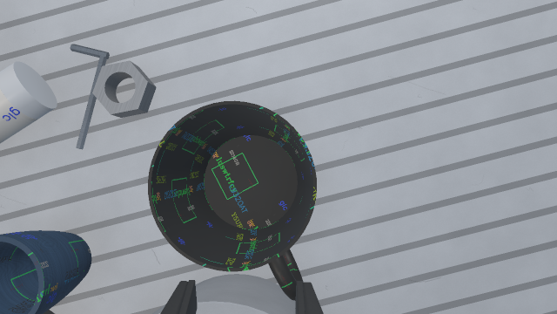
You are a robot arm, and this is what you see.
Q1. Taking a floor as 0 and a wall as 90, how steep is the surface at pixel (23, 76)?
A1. ~90 deg

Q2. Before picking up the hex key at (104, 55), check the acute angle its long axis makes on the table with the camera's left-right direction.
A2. ~76 deg

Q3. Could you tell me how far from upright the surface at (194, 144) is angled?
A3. ~5 deg

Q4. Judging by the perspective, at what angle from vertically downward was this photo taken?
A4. ~3 deg

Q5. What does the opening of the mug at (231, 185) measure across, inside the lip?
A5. ~9.2 cm

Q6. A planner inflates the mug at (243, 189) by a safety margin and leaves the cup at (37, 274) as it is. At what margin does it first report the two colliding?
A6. ~8.6 cm

